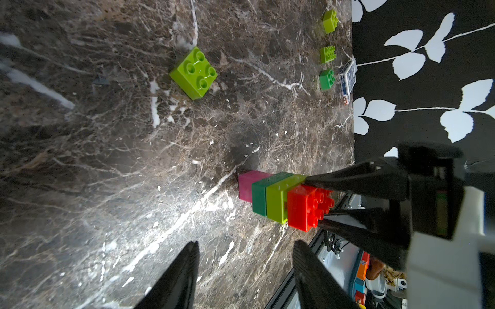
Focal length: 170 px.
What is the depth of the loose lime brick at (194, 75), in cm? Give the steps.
Real span ≈ 3.6 cm
Edges: (181, 88), (209, 62)
Apparent span = √((209 − 181)² + (88 − 62)²) = 38 px
Distance from the camera = focal length × real span / apparent span = 170 × 3.6 / 38 = 16.1 cm
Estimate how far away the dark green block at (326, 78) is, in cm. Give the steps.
Real span ≈ 4.1 cm
Edges: (325, 70), (329, 88)
Apparent span = √((329 − 325)² + (88 − 70)²) = 18 px
Distance from the camera = focal length × real span / apparent span = 170 × 4.1 / 18 = 38.7 cm
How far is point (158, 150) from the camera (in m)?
0.159
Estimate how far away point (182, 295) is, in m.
0.076
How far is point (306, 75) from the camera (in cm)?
36.0
